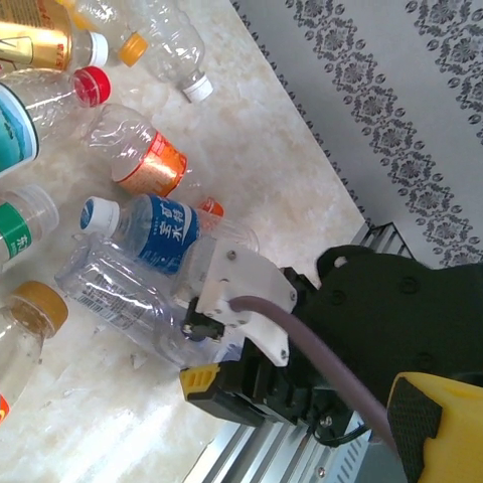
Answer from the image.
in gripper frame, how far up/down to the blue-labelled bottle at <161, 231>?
down by 5.5cm
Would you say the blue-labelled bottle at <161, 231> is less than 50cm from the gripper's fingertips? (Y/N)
Y
